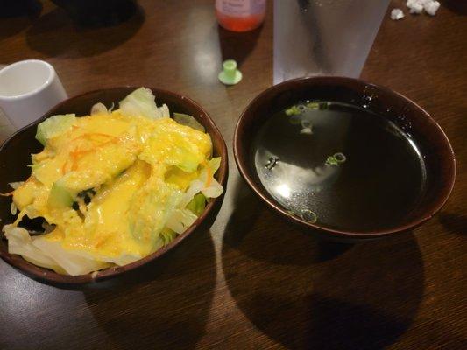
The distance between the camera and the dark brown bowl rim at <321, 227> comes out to 10 inches.
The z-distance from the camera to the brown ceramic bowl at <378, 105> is 12 inches.
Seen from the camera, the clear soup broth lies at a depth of 12 inches.
